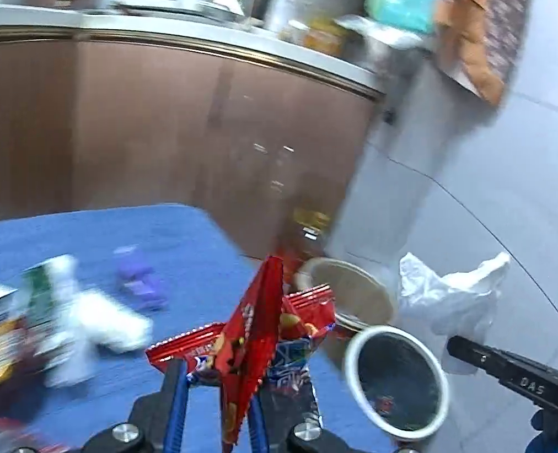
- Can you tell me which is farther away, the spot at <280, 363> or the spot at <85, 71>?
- The spot at <85, 71>
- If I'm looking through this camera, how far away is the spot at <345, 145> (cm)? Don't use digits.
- One hundred two centimetres
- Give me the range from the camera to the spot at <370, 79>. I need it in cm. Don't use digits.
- Ninety-two centimetres
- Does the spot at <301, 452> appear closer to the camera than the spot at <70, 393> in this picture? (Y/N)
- Y
